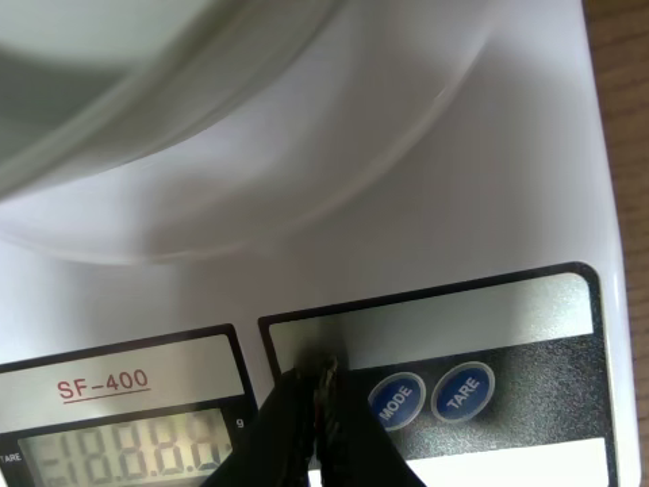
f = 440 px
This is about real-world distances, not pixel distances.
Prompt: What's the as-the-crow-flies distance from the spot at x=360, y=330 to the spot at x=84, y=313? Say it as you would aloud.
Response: six centimetres

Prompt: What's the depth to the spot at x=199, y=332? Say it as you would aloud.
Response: nine centimetres

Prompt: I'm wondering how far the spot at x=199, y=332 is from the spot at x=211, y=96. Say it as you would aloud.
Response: five centimetres

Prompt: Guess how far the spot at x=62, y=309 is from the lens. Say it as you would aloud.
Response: ten centimetres

